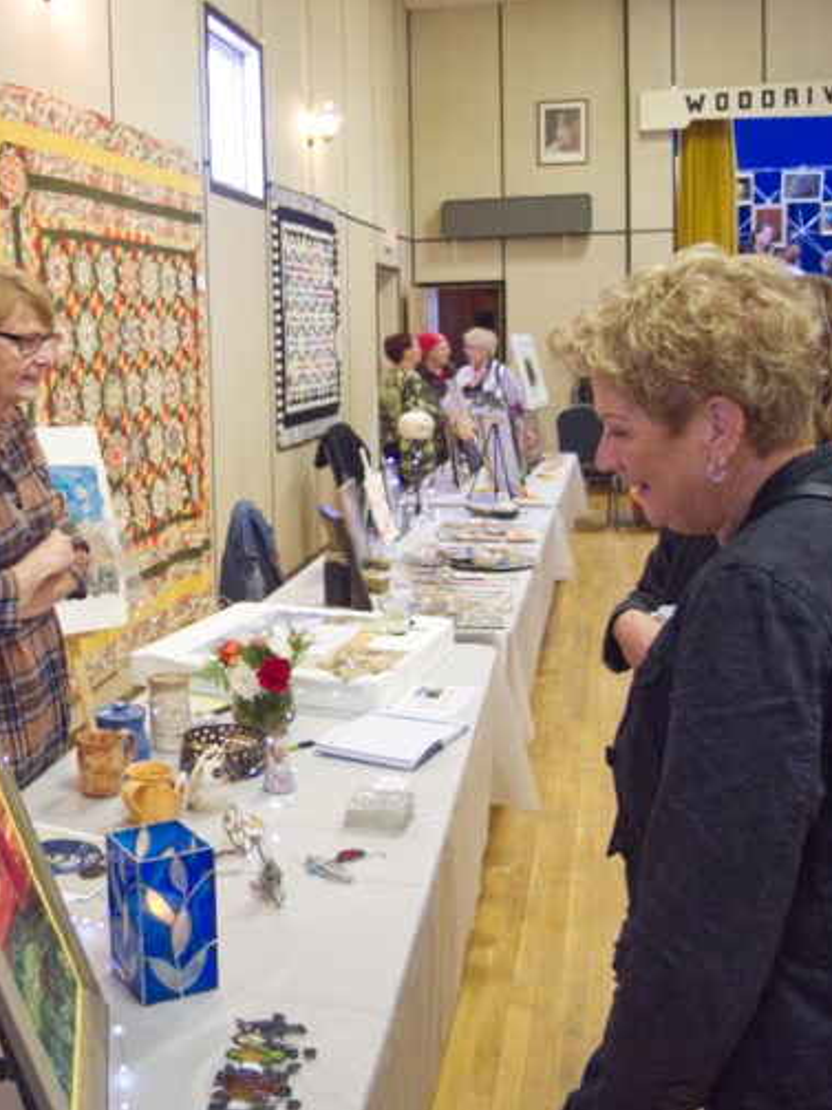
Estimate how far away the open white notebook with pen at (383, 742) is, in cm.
242.6
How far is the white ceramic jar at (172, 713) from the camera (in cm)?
239.8
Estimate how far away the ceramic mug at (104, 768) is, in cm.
216.8
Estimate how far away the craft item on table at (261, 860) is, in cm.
192.2
